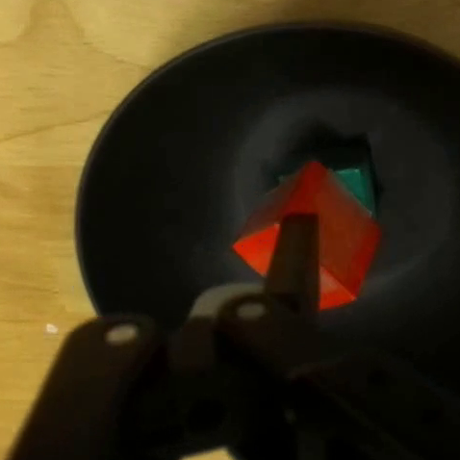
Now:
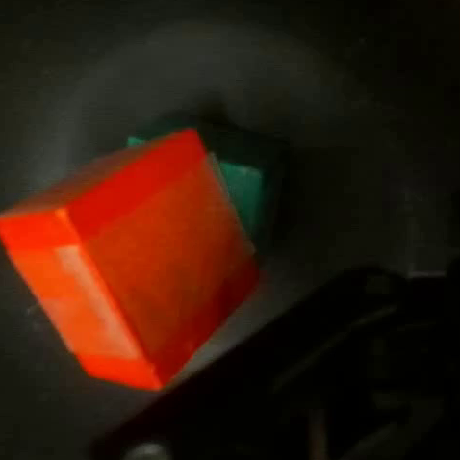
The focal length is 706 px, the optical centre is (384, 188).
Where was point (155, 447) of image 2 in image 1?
on the gripper
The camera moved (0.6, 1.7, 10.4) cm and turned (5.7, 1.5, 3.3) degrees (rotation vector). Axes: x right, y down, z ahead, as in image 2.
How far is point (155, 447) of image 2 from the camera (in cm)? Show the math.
In image 1: it moves with the camera, so can't triangulate
Depth by eye: about 8.5 cm
